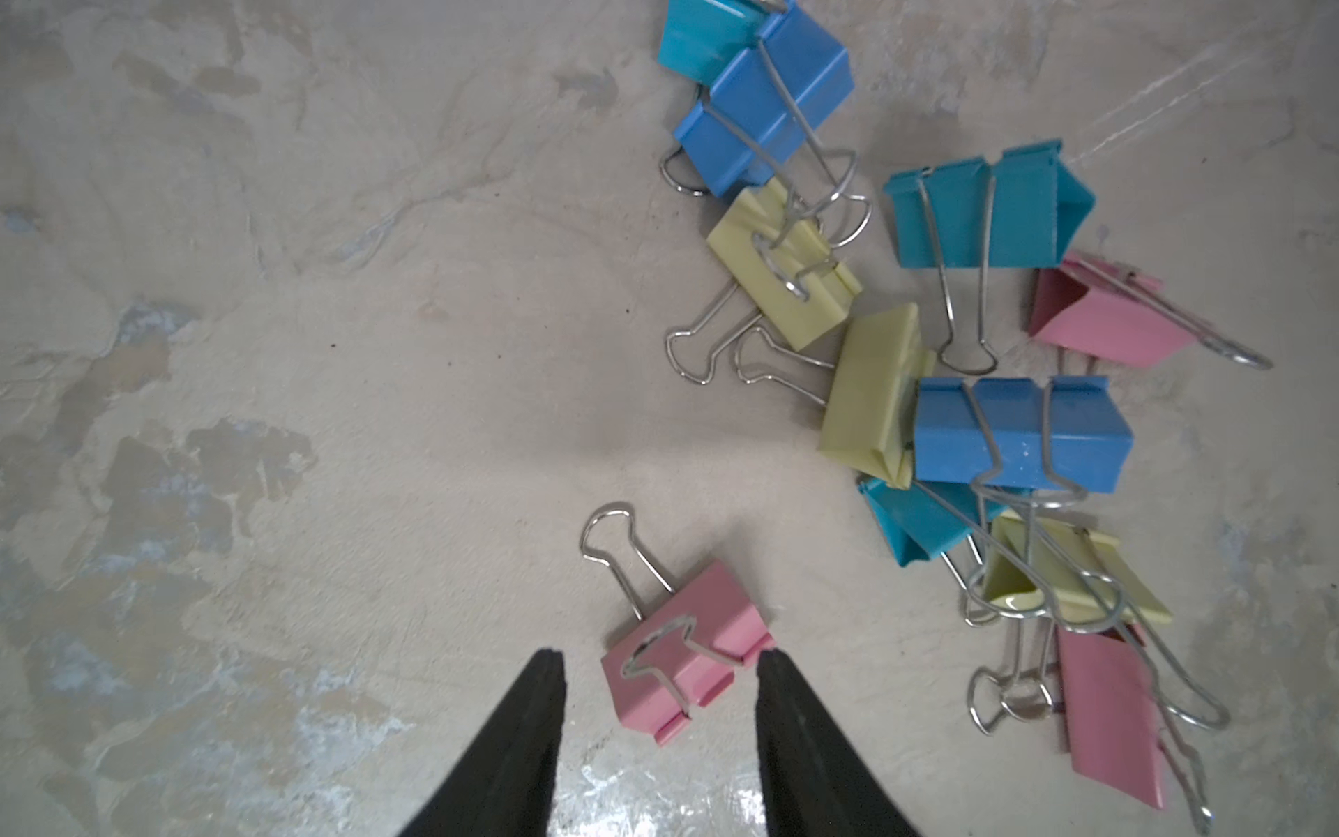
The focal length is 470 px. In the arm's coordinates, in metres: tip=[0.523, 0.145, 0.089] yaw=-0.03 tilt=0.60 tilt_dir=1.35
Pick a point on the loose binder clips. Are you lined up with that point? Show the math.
Loose binder clips: at (1006, 434)
Going straight down, the gripper lands at: (637, 592)
Gap right in the picture ≈ 0.104 m
Gap up in the picture ≈ 0.050 m
Picture right, in the arm's axes = (cos(yaw), sin(yaw)) = (cos(-0.03), sin(-0.03)) = (1.000, -0.030)
Picture up, in the arm's axes = (-sin(yaw), cos(yaw)) = (0.030, 1.000)
Move = gap right × picture right + gap up × picture up = 0.104 × (1.000, -0.030) + 0.050 × (0.030, 1.000) = (0.105, 0.047) m
Goal = tip + move = (0.523, 0.145) + (0.105, 0.047) = (0.628, 0.192) m
Distance to move = √(0.105² + 0.047²) = 0.115 m
Lined up (within 0.02 m)? 0.115 ≥ 0.02, so no
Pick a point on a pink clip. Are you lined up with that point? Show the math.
Pink clip: at (684, 646)
Going straight down, the gripper lands at: (637, 592)
Gap right in the picture ≈ 0.013 m
Gap up in the picture ≈ -0.012 m
Picture right, in the arm's axes = (cos(yaw), sin(yaw)) = (cos(-0.03), sin(-0.03)) = (1.000, -0.030)
Picture up, in the arm's axes = (-sin(yaw), cos(yaw)) = (0.030, 1.000)
Move = gap right × picture right + gap up × picture up = 0.013 × (1.000, -0.030) + (-0.012) × (0.030, 1.000) = (0.013, -0.012) m
Goal = tip + move = (0.523, 0.145) + (0.013, -0.012) = (0.536, 0.133) m
Distance to move = √(0.013² + (-0.012)²) = 0.018 m
Lined up (within 0.02 m)? 0.018 < 0.02, so yes
